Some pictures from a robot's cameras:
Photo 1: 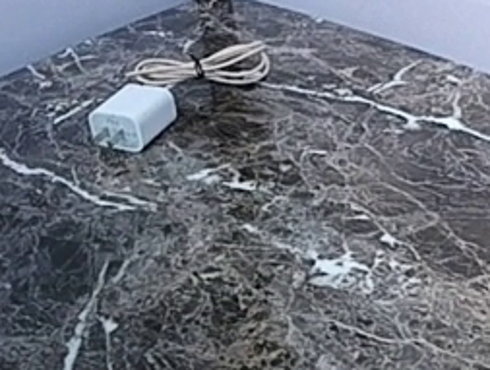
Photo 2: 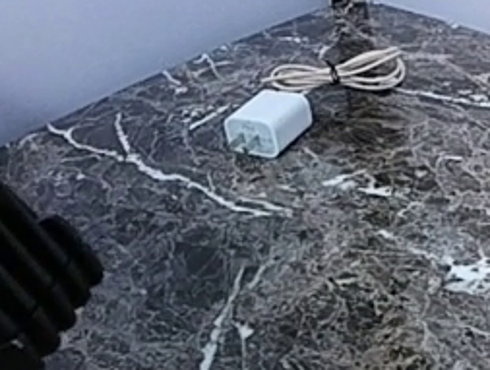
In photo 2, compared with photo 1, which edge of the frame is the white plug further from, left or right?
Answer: left
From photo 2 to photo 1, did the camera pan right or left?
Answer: right
